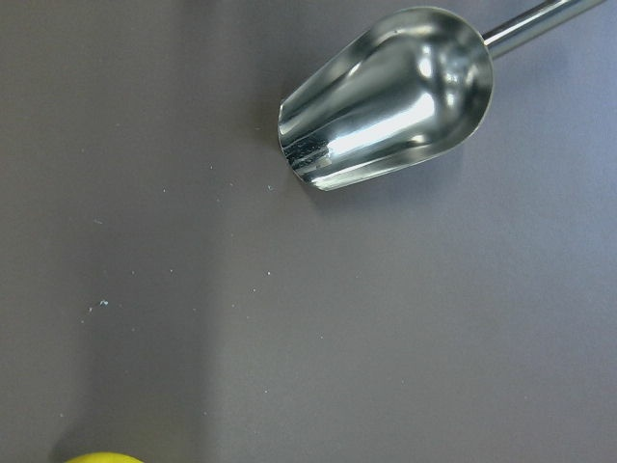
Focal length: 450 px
Query: Could you estimate how far the spot at 545,202 is from the camera?
Result: 13.6 inches
Query: Report the depth value at the spot at 495,238.
Result: 13.5 inches
Query: Locate a metal scoop with one point.
Result: 387,95
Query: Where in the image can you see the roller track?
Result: not found
